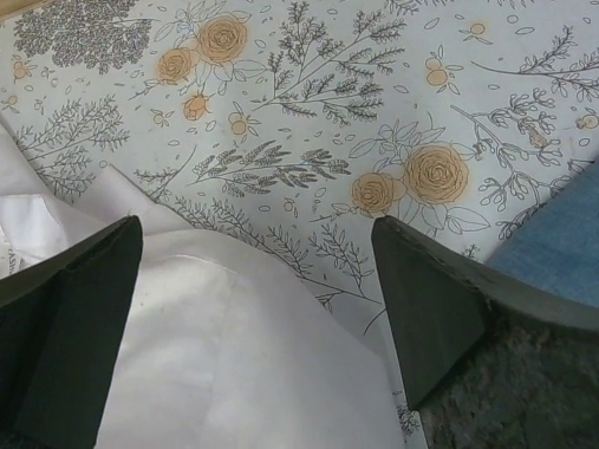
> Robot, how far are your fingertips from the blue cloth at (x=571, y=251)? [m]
0.20
